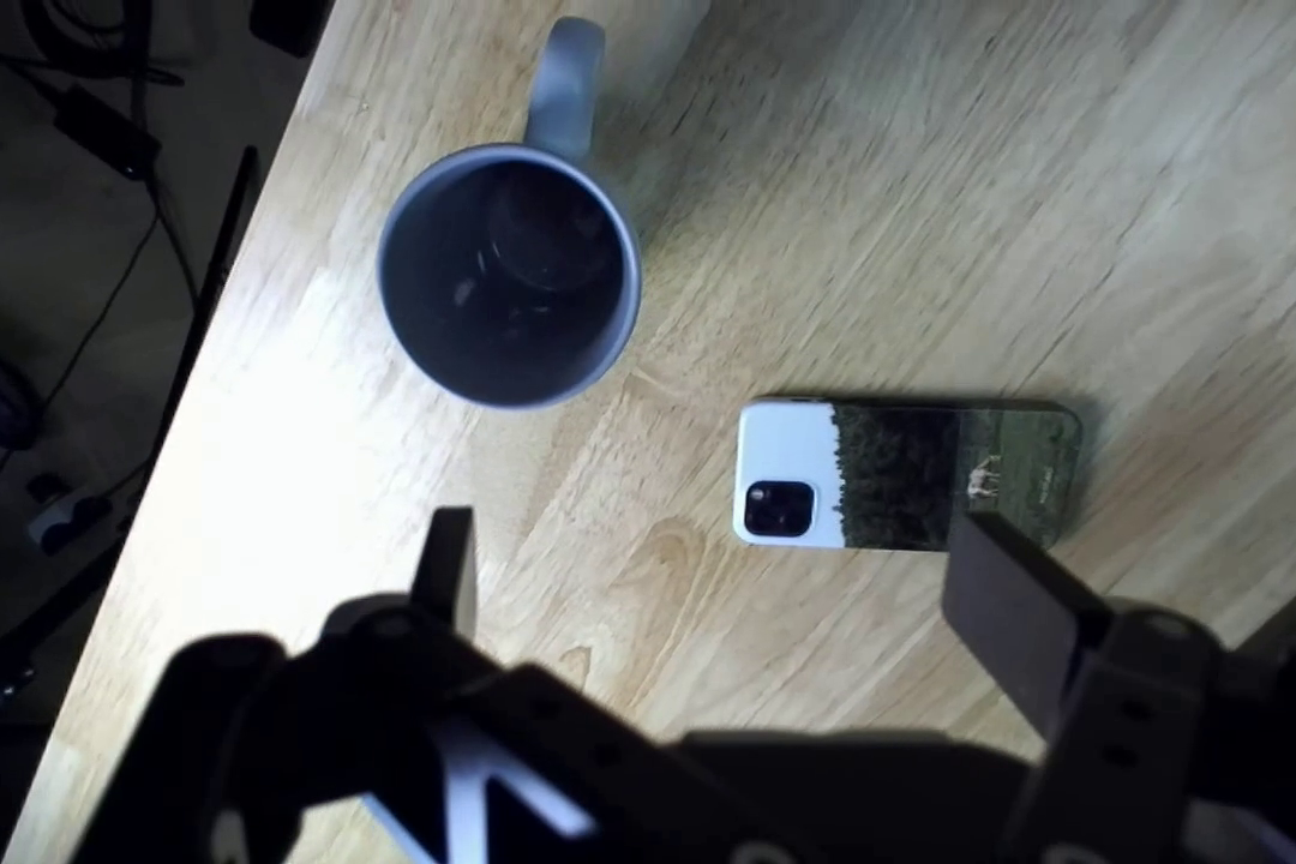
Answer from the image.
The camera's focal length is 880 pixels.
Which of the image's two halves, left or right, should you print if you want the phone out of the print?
left

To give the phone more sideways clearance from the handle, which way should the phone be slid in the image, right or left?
right

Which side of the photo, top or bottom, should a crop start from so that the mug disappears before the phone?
top

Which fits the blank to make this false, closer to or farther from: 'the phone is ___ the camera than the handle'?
closer to

